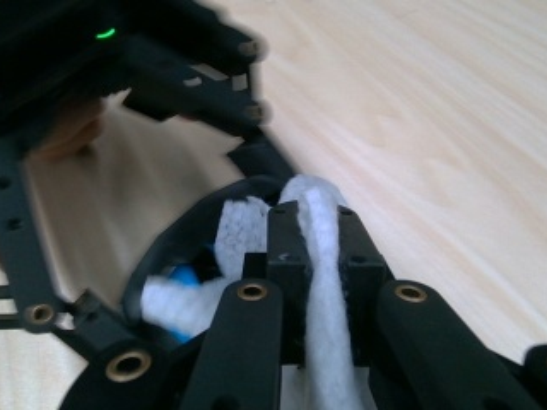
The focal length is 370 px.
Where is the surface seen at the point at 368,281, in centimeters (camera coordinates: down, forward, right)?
(1.5, 7.3, 1.9)

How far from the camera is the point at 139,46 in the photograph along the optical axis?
0.346ft

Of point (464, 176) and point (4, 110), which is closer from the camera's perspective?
point (4, 110)

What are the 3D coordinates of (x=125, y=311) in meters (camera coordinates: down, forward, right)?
(0.028, 0.097, -0.039)

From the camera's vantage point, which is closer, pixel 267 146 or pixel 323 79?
pixel 267 146

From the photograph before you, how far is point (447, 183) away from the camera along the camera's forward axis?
16.9 cm

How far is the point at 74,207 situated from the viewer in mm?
165

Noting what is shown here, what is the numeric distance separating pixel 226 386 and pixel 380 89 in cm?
19.0

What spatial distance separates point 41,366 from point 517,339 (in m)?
0.169

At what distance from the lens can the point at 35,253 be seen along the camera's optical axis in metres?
0.091

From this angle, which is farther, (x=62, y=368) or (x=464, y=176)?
(x=464, y=176)

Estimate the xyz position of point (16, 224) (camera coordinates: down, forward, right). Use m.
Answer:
(0.005, 0.091, -0.064)

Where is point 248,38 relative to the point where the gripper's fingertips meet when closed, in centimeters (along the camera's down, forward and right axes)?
(-6.3, 1.2, -1.7)

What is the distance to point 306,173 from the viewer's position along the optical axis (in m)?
0.174

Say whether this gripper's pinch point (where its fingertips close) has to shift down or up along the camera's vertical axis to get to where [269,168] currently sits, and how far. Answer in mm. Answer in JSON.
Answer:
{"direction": "up", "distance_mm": 19}

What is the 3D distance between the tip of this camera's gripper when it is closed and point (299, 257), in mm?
38

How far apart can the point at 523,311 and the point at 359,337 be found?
0.323 ft

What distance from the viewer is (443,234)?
155 millimetres

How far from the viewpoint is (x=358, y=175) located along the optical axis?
173 mm

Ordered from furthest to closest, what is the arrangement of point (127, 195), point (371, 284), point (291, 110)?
point (291, 110)
point (127, 195)
point (371, 284)

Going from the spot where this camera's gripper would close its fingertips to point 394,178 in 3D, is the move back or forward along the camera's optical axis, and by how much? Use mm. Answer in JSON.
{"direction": "forward", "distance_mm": 59}

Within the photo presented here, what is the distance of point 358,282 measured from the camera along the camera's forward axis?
0.241 ft

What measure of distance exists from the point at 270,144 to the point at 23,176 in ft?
0.246

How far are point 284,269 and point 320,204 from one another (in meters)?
0.026

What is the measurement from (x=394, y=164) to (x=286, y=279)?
0.395 ft

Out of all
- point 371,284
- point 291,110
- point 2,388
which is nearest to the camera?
point 371,284

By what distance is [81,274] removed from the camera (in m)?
0.148
